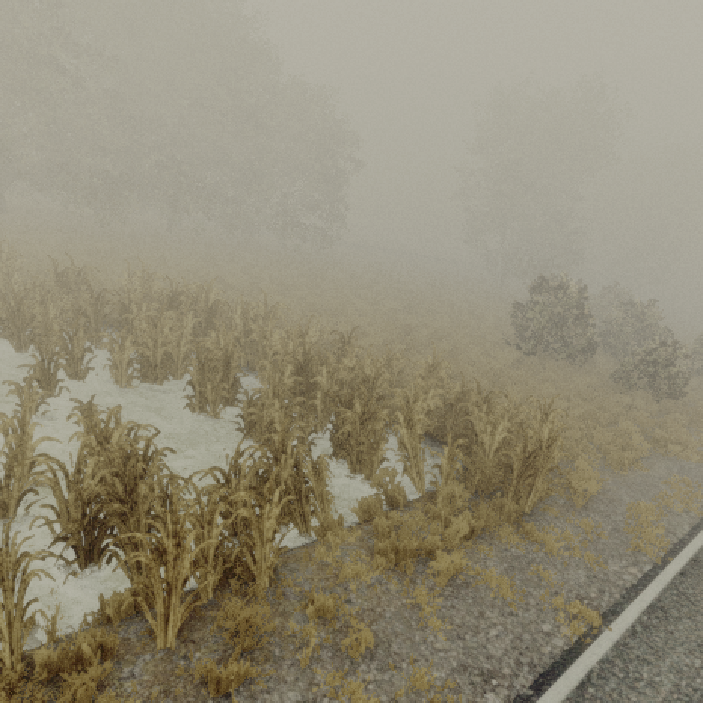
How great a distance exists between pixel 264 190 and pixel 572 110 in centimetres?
2464

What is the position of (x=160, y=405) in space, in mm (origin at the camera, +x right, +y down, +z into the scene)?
(-4393, 1273, 11364)

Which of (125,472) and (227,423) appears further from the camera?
(227,423)

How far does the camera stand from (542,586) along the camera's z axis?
22.4ft

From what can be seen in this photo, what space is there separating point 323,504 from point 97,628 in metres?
3.47

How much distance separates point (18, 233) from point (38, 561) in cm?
2294

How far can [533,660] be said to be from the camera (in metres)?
5.48

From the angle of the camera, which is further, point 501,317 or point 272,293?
point 501,317

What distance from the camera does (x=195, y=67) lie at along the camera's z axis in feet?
99.9

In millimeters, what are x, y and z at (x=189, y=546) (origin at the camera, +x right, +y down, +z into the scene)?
(-1431, 1742, 4257)

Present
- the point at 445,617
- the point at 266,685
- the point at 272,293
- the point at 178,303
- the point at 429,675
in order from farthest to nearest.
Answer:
the point at 272,293, the point at 178,303, the point at 445,617, the point at 429,675, the point at 266,685

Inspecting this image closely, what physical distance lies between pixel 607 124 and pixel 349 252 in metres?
24.4

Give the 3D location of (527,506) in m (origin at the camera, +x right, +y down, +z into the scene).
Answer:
(3.29, 2.90, 8.69)

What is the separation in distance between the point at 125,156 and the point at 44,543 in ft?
89.9

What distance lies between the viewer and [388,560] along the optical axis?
6.71 metres

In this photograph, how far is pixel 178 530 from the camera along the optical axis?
4583 millimetres

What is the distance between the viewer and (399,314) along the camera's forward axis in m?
24.7

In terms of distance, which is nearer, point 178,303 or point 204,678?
point 204,678

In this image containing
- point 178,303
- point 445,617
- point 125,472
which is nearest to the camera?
point 445,617

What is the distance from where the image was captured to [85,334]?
13.0m

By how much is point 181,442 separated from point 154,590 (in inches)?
222

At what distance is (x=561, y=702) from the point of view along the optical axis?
15.9 ft
